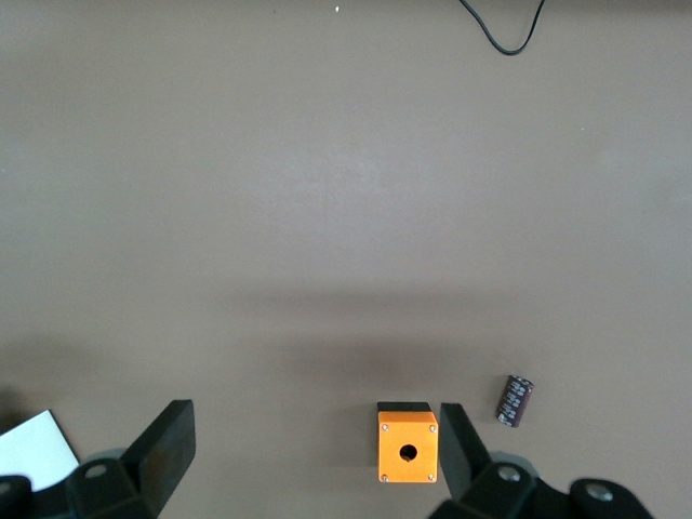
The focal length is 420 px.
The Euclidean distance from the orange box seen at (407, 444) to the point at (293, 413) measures 16.1cm.
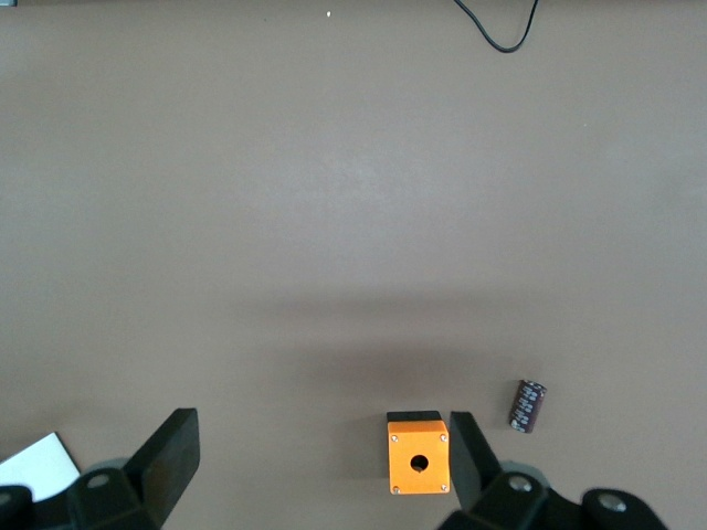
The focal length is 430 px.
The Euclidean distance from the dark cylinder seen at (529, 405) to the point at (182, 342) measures 46.1cm.
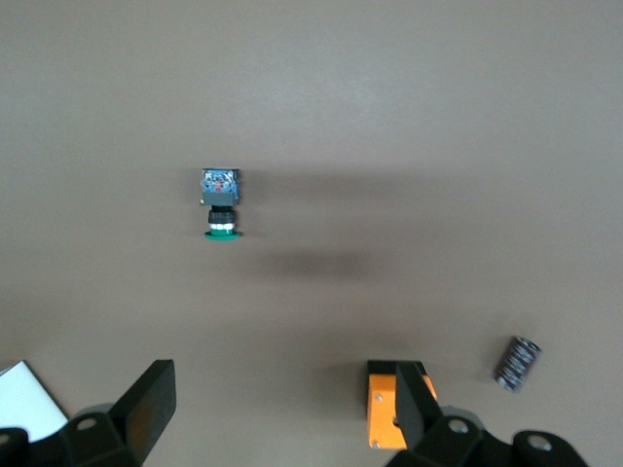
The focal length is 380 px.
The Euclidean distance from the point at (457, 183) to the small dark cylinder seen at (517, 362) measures 23.1cm.
